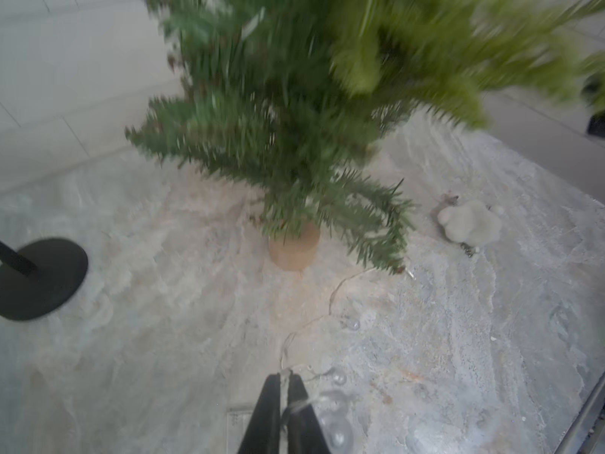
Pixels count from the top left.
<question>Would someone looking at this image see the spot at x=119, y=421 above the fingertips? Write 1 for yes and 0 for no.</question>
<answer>0</answer>
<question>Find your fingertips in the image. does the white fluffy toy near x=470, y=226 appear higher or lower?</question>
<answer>higher</answer>
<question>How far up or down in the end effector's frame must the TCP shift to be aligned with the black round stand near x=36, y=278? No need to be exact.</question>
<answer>11 centimeters down</answer>
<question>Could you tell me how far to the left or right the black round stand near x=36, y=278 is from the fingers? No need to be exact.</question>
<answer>33 centimeters to the left</answer>
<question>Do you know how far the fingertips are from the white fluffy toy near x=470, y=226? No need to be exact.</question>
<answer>44 centimeters</answer>
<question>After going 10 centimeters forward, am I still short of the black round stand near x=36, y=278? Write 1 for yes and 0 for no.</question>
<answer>1</answer>
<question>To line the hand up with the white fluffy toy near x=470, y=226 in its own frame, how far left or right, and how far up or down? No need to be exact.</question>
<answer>30 centimeters to the right; 8 centimeters down</answer>
